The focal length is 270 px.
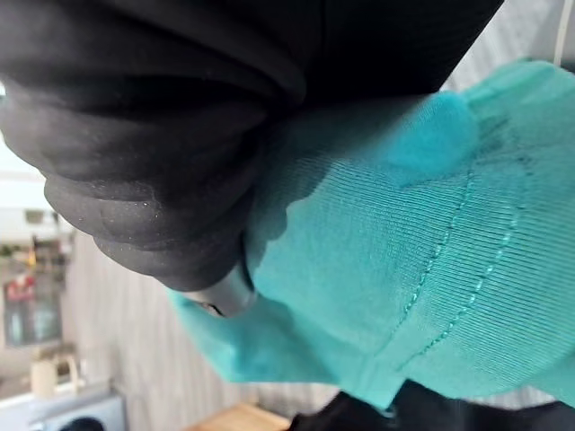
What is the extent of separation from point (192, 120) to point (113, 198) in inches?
0.90

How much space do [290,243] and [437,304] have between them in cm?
3.9

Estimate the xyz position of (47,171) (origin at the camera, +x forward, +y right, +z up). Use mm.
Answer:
(55, -47, 11)

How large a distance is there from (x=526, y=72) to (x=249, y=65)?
0.08 metres

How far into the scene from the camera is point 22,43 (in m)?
0.04

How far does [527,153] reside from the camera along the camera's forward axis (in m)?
0.06

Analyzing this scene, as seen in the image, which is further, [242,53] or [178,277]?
[178,277]

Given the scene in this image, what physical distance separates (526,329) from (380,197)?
4.4 cm

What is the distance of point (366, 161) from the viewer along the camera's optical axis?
0.06 m

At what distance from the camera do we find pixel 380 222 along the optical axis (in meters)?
0.06

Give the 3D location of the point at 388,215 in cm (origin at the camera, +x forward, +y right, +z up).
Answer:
(6.1, 2.4, 0.3)

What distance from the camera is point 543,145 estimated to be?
0.06 metres

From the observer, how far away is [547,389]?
0.224 ft

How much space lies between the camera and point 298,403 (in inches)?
37.35

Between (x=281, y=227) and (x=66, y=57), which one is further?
(x=281, y=227)

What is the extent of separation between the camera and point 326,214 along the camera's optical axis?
2.65 inches

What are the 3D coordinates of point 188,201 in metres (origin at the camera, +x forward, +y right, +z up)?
(0.055, -0.019, 0.005)

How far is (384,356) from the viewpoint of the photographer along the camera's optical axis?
3.06 inches

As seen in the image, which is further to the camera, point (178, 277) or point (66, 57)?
point (178, 277)
